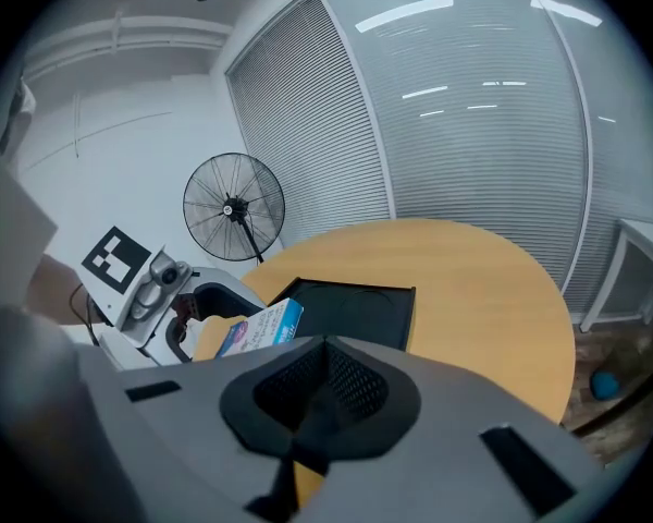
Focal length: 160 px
**If you measured straight from the point at (331, 187) to the bandage box at (257, 327) with a ruler, what would you get, in cm? Not visible? Then just say 'NOT_FOUND'.**
101.7 cm

**Can you tell me which is farther away, the black box or the point at (451, 178)? Not visible? Then just say 'NOT_FOUND'.**
the point at (451, 178)

**240 cm: is the point at (246, 178) farther than that from the camera?**
no

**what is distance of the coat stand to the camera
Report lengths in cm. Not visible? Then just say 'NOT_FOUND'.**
NOT_FOUND

